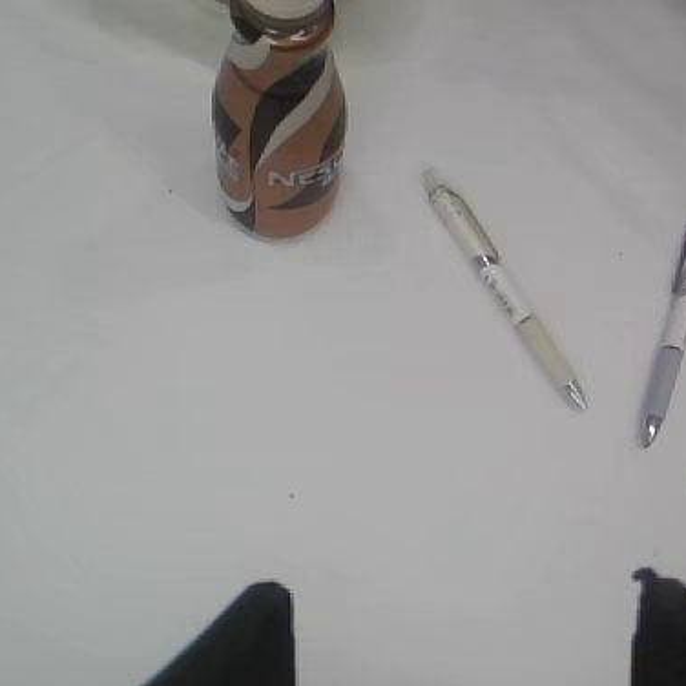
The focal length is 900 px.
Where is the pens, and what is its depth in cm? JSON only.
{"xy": [506, 294], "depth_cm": 45.6}
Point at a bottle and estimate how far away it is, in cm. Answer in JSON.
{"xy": [280, 119], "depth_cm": 35.7}
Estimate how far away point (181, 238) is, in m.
0.440
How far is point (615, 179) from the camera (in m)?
0.497
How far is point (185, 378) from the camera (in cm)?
42.2
